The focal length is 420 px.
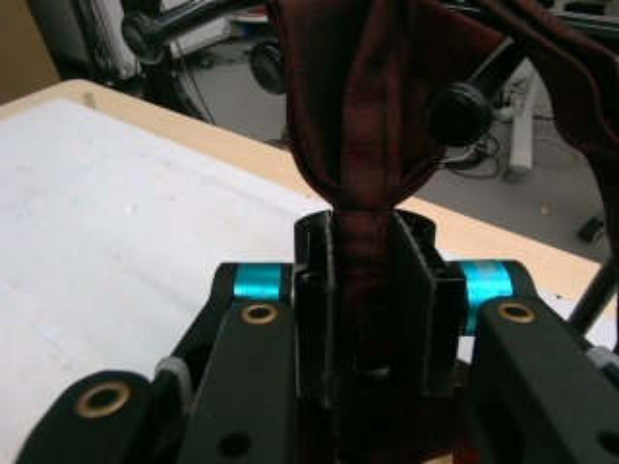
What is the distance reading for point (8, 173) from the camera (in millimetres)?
412

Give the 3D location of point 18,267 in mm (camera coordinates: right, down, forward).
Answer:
(-215, 26, 312)

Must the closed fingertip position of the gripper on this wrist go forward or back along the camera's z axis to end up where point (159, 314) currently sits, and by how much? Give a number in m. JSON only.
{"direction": "forward", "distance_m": 0.161}

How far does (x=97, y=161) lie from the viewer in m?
0.415

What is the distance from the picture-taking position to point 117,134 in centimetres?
45.3

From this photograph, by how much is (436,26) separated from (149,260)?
0.270 m

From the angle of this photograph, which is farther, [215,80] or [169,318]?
[215,80]

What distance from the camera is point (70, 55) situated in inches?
73.36

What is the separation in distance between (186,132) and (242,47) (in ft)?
7.113

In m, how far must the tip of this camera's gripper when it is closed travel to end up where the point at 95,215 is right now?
0.306

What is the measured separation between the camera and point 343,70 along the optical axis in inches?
3.80

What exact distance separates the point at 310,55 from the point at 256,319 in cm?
6.1

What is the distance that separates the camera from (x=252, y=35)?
2512 mm

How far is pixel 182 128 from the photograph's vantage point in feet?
1.605

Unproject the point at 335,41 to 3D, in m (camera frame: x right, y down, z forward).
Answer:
(0.006, -0.043, 0.094)

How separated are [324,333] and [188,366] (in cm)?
2.4

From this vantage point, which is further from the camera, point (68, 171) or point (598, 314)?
point (68, 171)

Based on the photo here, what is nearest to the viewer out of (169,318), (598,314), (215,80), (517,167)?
(598,314)

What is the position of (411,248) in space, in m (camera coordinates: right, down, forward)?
(0.021, 0.003, 0.087)

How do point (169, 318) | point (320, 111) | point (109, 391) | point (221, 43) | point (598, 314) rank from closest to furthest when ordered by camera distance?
point (109, 391) → point (320, 111) → point (598, 314) → point (169, 318) → point (221, 43)

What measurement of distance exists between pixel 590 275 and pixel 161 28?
31.9 centimetres

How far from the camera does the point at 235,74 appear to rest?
2185mm

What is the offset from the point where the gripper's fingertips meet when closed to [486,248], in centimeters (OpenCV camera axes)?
(12.7, 0.6, 21.2)

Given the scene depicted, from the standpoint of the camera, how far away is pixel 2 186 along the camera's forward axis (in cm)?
39.3

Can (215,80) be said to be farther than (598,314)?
Yes

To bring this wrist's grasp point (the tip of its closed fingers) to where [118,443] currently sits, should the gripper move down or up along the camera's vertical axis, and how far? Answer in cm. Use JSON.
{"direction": "down", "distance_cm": 1.8}

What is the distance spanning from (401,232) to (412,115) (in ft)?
0.098
